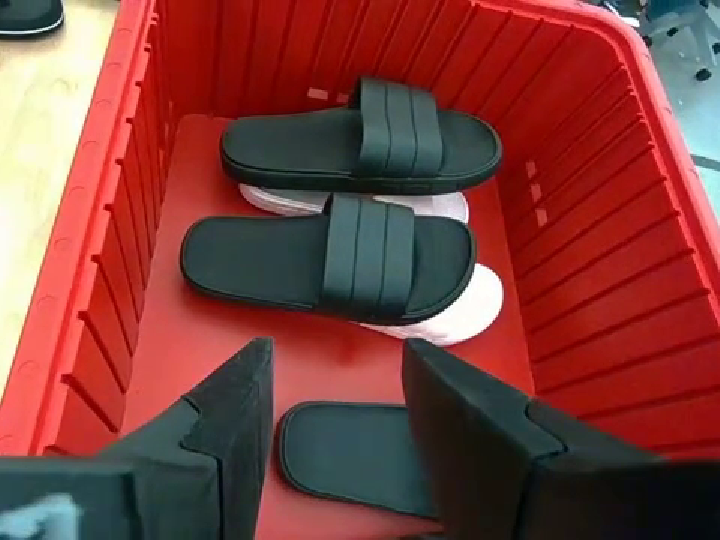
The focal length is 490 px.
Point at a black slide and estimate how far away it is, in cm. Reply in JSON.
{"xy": [351, 453], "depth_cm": 39.4}
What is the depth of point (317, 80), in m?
0.50
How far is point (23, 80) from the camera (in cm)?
51.2
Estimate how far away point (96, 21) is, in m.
0.57
